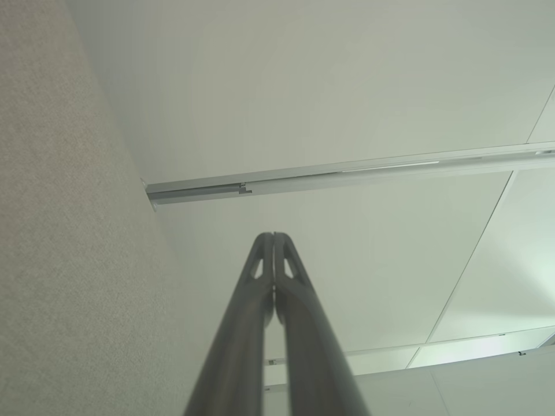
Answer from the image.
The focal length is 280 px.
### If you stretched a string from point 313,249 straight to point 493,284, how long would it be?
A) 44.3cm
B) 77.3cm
B) 77.3cm

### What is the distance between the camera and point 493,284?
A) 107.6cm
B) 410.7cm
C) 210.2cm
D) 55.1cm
A) 107.6cm

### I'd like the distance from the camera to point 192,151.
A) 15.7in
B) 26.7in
B) 26.7in

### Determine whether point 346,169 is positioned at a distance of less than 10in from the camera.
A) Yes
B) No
B) No

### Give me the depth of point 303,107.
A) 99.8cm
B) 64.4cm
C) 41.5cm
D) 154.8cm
B) 64.4cm

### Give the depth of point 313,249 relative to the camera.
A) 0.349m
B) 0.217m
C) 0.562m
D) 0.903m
D) 0.903m

